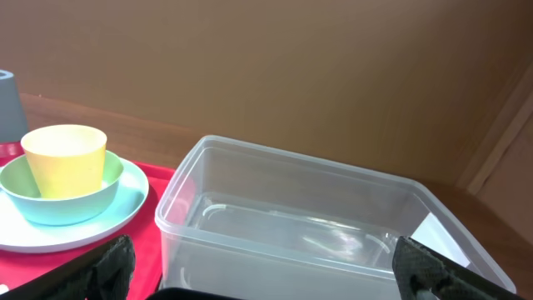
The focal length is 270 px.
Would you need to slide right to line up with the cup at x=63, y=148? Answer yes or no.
No
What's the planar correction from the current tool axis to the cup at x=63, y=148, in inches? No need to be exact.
left by 9, then down by 2
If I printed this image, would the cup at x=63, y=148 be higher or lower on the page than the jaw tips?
Higher
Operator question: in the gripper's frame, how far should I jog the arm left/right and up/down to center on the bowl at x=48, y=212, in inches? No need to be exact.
left by 9, then down by 4
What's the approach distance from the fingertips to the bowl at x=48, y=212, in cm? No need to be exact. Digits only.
15
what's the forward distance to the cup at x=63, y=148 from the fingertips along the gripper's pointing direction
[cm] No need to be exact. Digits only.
20
